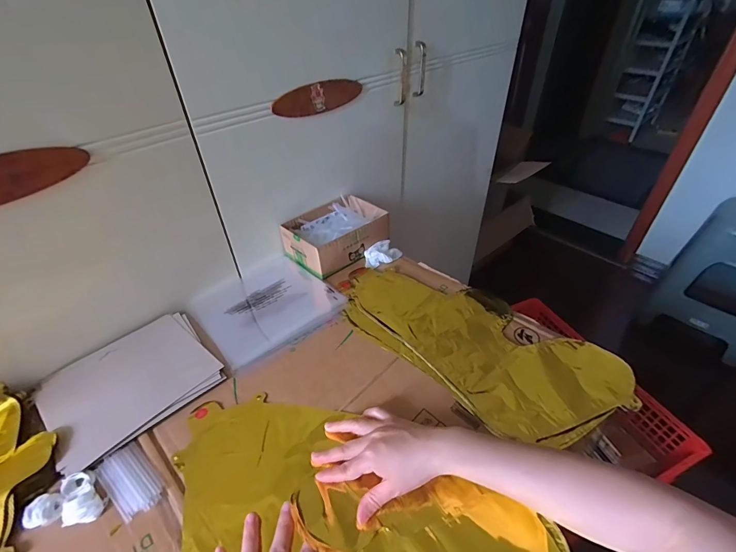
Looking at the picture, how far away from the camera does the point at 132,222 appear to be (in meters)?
0.579

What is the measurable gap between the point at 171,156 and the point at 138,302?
24.6 cm

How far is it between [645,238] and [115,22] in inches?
95.75

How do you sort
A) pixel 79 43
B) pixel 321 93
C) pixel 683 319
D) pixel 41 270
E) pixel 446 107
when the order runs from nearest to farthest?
pixel 41 270 < pixel 321 93 < pixel 79 43 < pixel 446 107 < pixel 683 319

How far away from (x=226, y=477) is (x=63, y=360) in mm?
322

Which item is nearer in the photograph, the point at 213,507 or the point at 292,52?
the point at 213,507

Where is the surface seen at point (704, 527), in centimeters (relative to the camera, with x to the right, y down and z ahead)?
(25.9, 19.3, 27.6)

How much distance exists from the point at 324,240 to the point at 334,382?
29.3 centimetres

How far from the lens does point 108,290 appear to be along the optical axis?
1.850ft

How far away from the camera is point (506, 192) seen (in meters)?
1.762

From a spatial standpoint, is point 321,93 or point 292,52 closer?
point 321,93

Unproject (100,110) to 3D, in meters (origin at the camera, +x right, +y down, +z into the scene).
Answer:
(-0.695, -0.431, 0.931)

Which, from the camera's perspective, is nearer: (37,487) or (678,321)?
(37,487)

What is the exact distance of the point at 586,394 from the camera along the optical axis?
481 mm

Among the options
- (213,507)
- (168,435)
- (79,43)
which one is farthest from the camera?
(79,43)

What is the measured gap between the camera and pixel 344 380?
0.501m

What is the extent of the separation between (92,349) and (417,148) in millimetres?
1272

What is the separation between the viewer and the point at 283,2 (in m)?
0.717

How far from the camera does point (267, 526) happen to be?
14.76 inches

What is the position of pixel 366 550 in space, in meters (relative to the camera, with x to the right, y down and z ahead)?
(-0.002, 0.272, 0.355)

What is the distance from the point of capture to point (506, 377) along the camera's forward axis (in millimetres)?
496

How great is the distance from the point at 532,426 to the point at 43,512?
0.555m

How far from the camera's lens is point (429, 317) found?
0.584m
